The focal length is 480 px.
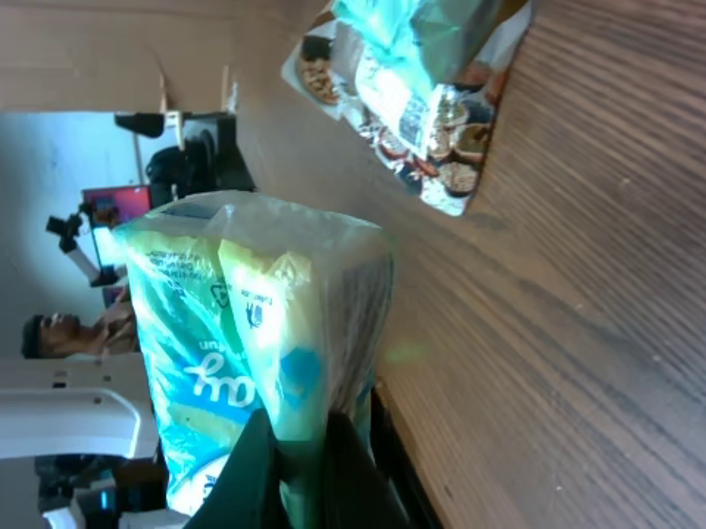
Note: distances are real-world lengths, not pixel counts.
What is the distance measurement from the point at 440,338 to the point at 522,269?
0.082 m

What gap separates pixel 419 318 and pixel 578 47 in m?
0.171

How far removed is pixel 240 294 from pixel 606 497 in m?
0.178

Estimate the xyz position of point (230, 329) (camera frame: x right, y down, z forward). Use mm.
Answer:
(-24, 13, 90)

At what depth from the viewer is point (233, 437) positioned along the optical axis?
0.097 m

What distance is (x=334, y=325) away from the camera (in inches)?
3.17

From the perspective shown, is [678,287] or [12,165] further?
[12,165]

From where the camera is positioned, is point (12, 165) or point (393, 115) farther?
point (12, 165)

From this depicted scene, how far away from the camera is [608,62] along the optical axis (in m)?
0.167

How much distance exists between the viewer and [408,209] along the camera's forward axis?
0.981 ft

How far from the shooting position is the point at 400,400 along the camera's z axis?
1.104ft

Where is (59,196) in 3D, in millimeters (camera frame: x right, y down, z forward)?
(-2032, -474, 3138)

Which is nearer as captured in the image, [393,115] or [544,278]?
[544,278]

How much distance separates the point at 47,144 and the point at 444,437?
3.548 meters

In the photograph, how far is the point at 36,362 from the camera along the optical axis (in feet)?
0.999

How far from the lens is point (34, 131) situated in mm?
2941

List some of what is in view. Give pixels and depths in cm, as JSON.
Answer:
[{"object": "packet", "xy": [249, 331], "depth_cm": 8.1}]

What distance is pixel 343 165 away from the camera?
1.263 ft
